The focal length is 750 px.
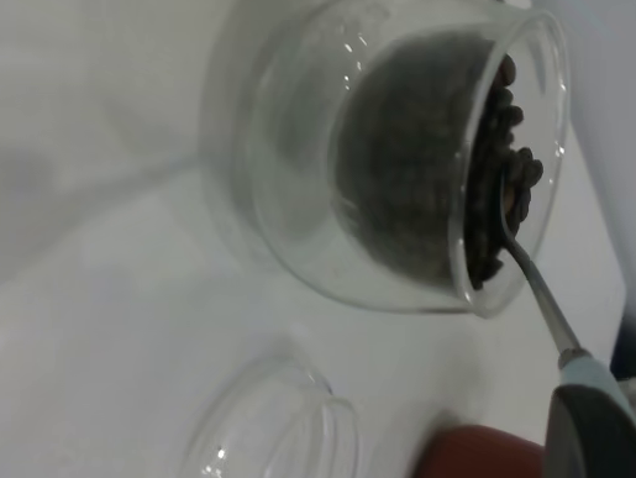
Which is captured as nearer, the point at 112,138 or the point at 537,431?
the point at 112,138

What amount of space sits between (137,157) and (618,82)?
429mm

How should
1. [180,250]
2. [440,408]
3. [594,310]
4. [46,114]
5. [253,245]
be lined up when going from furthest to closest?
[594,310] > [440,408] > [253,245] > [180,250] > [46,114]

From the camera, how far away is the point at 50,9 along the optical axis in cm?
16.9

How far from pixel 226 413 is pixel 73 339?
0.248 ft

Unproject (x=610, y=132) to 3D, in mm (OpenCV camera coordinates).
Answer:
(232, -84, 602)

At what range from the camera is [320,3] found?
258 millimetres

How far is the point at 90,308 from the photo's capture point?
0.193 m

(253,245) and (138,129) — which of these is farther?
(253,245)

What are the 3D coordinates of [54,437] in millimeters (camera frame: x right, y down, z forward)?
(-66, 50, 191)

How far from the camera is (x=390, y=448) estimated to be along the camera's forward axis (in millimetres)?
375

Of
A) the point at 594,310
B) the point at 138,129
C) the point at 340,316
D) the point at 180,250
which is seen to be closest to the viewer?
the point at 138,129

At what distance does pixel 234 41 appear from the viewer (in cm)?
22.3

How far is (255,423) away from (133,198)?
104 mm

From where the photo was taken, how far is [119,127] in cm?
19.1

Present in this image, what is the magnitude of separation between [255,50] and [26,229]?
0.093 m

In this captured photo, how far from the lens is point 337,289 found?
30.1 cm

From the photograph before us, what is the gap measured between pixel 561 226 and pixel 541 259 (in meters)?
0.045

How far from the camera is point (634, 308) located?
1.094 metres

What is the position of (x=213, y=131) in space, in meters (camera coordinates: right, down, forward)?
(-0.030, -0.031, 0.221)

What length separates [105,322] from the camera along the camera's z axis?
19.8 cm

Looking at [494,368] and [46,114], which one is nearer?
[46,114]
